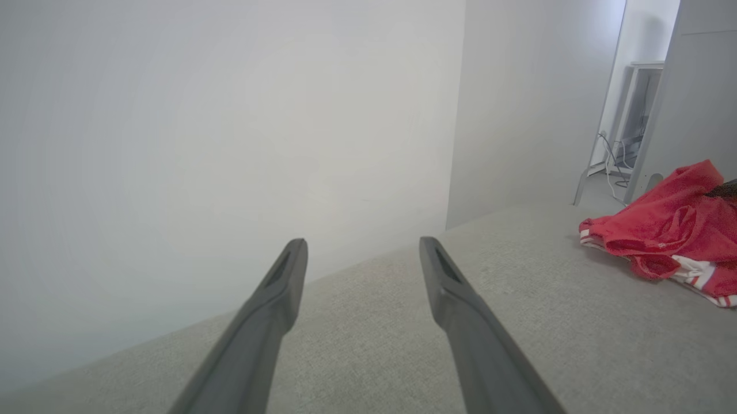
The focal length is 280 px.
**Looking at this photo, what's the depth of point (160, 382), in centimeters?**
Close to 21.6 centimeters.

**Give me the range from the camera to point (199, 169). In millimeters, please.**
385 millimeters from the camera.

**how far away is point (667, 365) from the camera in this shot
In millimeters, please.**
Around 199 millimeters.

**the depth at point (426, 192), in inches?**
Estimated at 25.1 inches.

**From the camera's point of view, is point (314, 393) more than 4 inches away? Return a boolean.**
true

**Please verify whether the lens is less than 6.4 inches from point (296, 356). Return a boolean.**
false

